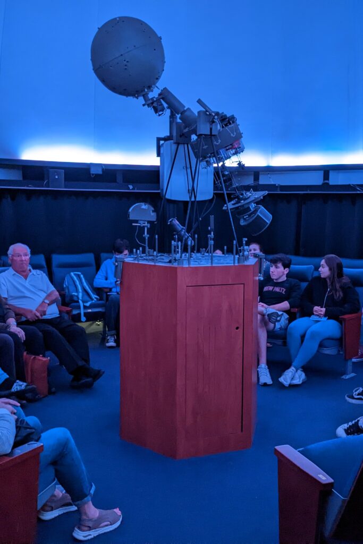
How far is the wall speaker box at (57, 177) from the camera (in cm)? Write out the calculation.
Endpoints: (56, 168), (56, 189)
Physical span ≈ 26.3 cm
Span in pixels = 189 - 168 = 21 px
Focal length ≈ 460 px
Depth = focal length * physical span / span in pixels = 460 * 26.3 / 21 = 576.1 cm
